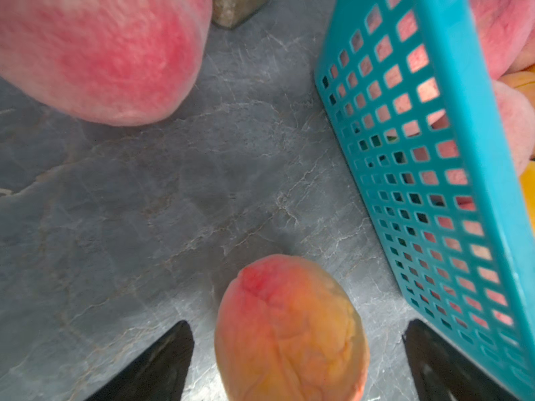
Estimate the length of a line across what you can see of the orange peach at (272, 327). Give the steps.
Real size ≈ 6.2 cm
Edges: (216, 327), (362, 327)
Apparent size = 362 − 216 = 146 px
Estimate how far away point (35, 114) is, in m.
0.099
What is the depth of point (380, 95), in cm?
10.1
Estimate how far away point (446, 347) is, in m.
0.075
